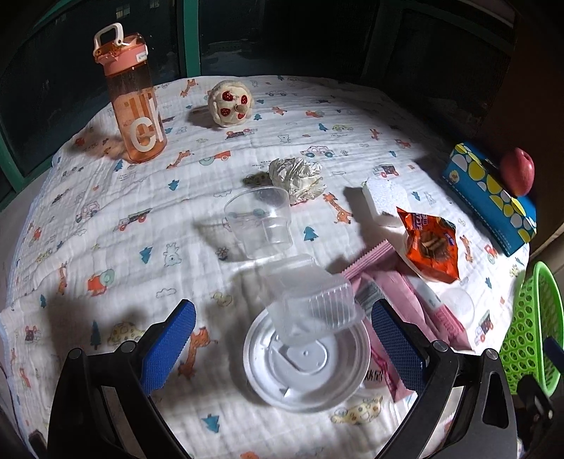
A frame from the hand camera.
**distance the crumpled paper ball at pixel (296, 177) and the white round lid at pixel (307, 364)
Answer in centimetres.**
Around 17.5 cm, point to point.

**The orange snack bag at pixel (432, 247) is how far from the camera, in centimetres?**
The depth is 17.0 cm.

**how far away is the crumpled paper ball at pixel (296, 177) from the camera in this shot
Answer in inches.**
8.6 in from the camera.

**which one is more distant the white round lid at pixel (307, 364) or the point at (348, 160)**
The point at (348, 160) is the farther one.

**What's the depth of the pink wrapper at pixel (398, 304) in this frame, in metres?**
It's 0.146 m away.

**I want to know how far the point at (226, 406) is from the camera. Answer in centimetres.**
Looks like 13.4 cm.

